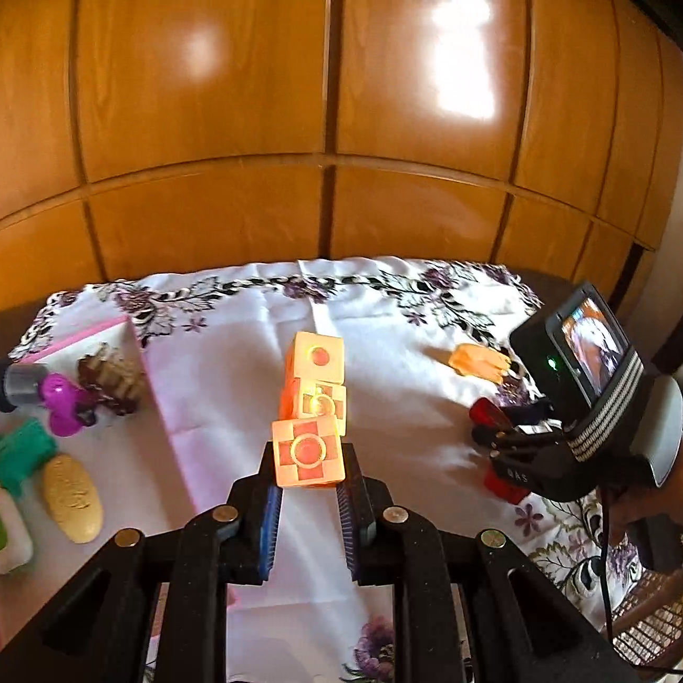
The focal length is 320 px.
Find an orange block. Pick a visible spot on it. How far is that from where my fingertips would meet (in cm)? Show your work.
Where the fingertips would meet: at (306, 451), depth: about 13.1 cm
Orange block: at (308, 449), depth: about 9.4 cm
Ahead = object depth - fingertip depth = 9.4 - 13.1 = -3.7 cm
Right of the fingertips: about 0.1 cm
Down from the fingertips: about -1.0 cm
Straight-line distance = sqrt(ahead^2 + right^2 + down^2) = sqrt((-3.7)^2 + 0.1^2 + (-1.0)^2) = 3.8 cm
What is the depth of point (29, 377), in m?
0.223
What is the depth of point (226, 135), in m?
0.361
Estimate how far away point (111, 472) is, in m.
0.206
